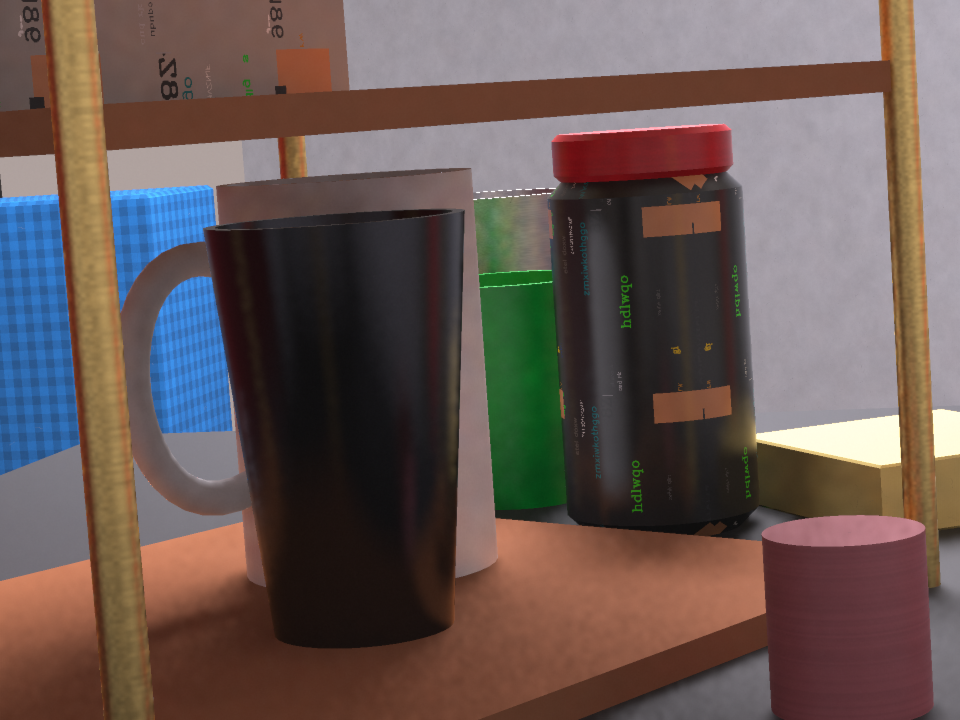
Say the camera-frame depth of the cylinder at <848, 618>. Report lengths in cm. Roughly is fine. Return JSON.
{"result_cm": 50}
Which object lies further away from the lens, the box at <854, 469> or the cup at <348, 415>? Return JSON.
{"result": "box"}
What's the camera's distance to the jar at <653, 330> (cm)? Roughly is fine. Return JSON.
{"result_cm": 72}
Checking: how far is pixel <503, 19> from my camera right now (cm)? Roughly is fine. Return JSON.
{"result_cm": 555}
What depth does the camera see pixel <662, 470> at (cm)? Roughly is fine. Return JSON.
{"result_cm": 72}
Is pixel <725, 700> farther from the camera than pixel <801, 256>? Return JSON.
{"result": false}
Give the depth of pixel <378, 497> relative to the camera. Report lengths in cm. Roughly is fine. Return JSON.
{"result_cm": 57}
